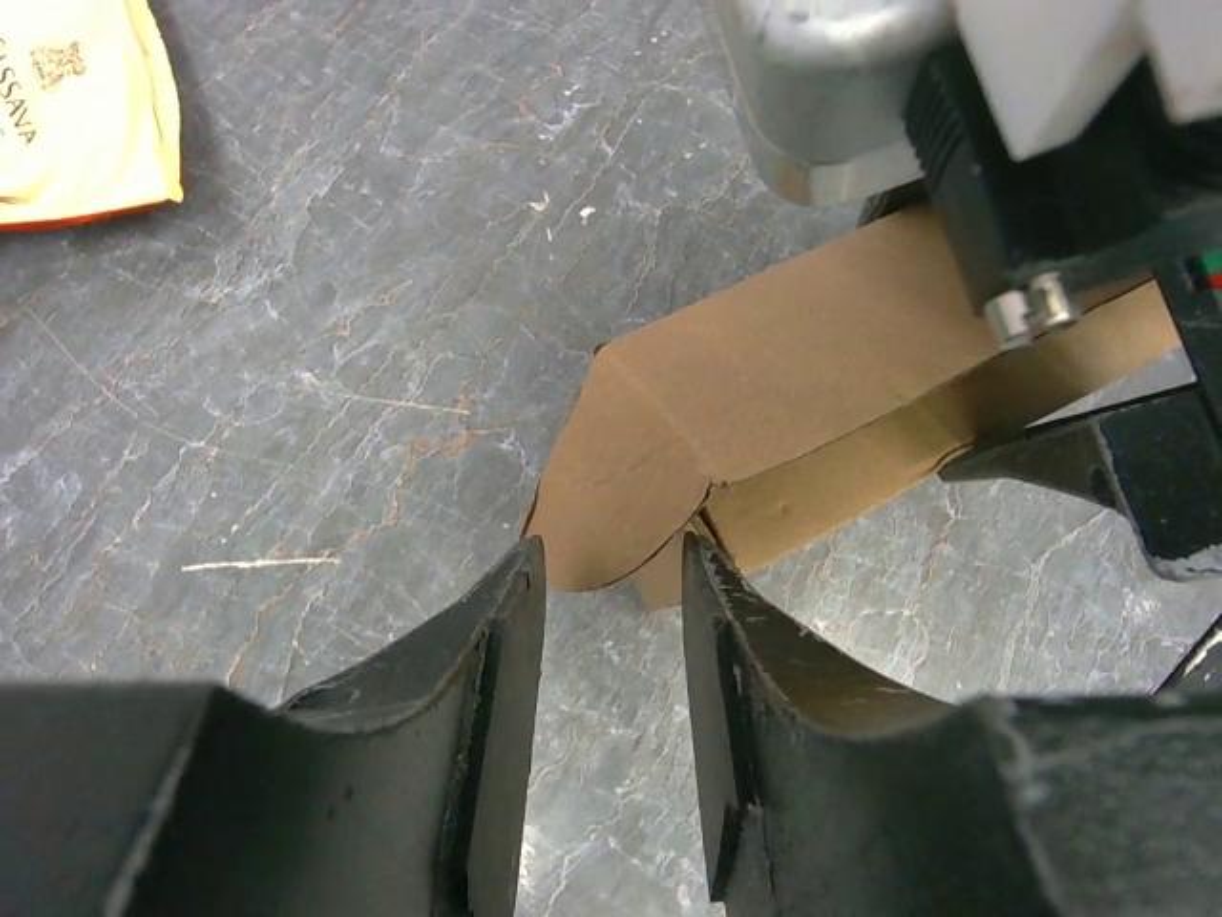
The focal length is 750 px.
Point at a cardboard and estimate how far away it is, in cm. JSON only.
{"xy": [770, 411], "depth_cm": 13.5}
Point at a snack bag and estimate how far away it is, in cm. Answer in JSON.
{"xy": [86, 81], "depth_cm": 35.7}
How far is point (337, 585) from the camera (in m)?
0.332
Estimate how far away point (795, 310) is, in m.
0.153
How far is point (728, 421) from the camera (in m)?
0.136
